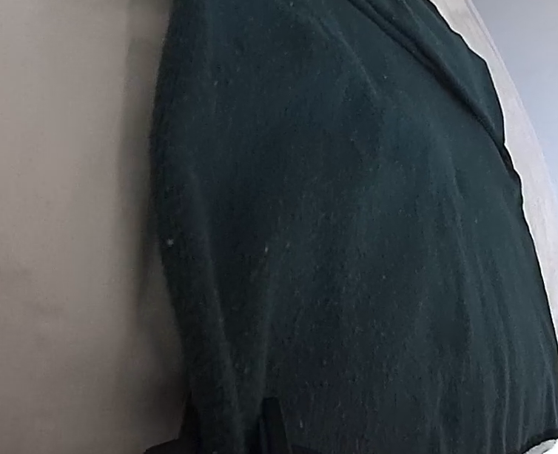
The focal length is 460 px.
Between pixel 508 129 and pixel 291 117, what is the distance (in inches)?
22.91

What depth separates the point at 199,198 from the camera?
130 mm

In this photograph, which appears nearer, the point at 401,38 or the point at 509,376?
the point at 509,376

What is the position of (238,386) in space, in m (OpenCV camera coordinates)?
(-0.010, 0.043, 0.116)

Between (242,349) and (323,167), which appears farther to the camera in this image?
(323,167)

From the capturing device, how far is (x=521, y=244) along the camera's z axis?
16.01 inches

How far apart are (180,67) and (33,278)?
0.269 ft

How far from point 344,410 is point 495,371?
0.155 metres

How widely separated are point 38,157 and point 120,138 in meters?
0.028

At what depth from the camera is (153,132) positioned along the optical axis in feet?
0.418

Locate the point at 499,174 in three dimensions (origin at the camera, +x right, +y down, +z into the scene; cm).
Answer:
(22.5, -5.9, 42.3)

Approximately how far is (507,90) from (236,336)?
0.854 metres

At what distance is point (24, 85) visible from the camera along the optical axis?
0.108 metres

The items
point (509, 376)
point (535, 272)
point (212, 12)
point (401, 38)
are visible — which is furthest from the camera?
point (535, 272)

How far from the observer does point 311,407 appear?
5.54 inches

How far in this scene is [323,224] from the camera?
0.171m

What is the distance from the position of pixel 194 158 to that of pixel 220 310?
4.6cm

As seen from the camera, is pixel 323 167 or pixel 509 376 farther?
pixel 509 376

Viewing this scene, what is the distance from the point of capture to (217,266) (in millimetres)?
130

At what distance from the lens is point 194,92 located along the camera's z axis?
0.140 meters

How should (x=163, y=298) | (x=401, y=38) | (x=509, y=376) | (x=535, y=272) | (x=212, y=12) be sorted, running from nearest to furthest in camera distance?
(x=163, y=298), (x=212, y=12), (x=509, y=376), (x=401, y=38), (x=535, y=272)

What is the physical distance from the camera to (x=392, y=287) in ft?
0.635

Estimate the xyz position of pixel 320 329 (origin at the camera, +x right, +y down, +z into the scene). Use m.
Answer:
(0.015, 0.035, 0.155)
